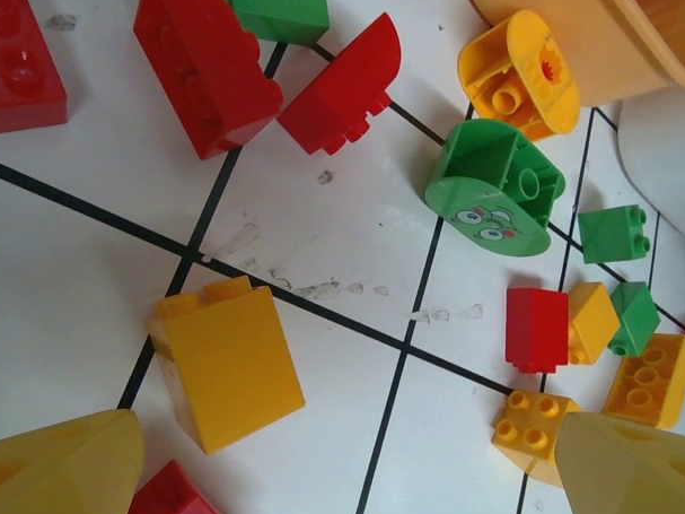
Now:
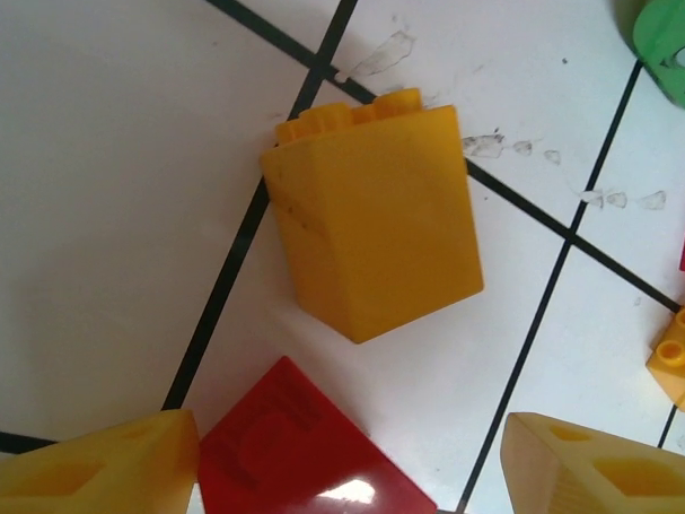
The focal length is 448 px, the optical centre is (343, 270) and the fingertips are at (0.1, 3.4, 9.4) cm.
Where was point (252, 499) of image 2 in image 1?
out of view
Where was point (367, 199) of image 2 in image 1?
[208, 356]
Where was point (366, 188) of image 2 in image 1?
[207, 349]
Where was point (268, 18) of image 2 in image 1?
[149, 228]
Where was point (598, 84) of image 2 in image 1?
[410, 236]
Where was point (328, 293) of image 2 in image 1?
[188, 418]
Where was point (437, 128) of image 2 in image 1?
[256, 303]
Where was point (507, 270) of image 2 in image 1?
[353, 380]
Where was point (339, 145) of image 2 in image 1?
[187, 324]
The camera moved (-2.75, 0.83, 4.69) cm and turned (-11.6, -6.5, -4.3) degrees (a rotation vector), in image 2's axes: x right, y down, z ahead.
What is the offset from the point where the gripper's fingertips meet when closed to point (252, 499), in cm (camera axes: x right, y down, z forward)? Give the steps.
Same point in image 1: out of view, so can't triangulate
Depth ≈ 8.9 cm
Right of the camera = (x − centre x) × depth ÷ focal length = (252 − 343) × 8.9 ÷ 448 = -1.8 cm
Down from the camera = (y − centre y) × depth ÷ focal length = (499 − 270) × 8.9 ÷ 448 = 4.5 cm
Offset = (right, down, depth) − fingertips = (-1.8, 4.5, 8.9) − (0.1, 3.4, 9.4) = (-1.9, 1.1, -0.5) cm
If I closed now, would that point be between the fingertips? yes
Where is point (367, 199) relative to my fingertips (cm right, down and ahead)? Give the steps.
Same point in image 1: (208, 356)
Lens distortion: small
Corrected for the turn = (208, 356) rotated by (11.6, 6.5, 4.3) degrees = (261, 255)
Disparity in x = 261 − 367 = -106 px
Pixels from centre = 261 − 343 = -82 px
Depth = (focal length × move right − pixels from centre × move ahead) ÷ disparity = (448 × (-2.75) − (-82) × 4.69) ÷ (-106) = (-1232 − (-384.58)) ÷ (-106) = -847.42 ÷ (-106) = 8.0 cm
Right of the camera = (x − centre x) × depth ÷ focal length = (367 − 343) × 8.0 ÷ 448 = 0.4 cm
Down from the camera = (y − centre y) × depth ÷ focal length = (199 − 270) × 8.0 ÷ 448 = -1.3 cm
Offset = (right, down, depth) − fingertips = (0.4, -1.3, 8.0) − (0.1, 3.4, 9.4) = (0.3, -4.7, -1.4) cm
If I closed now, would that point be between the fingertips? no
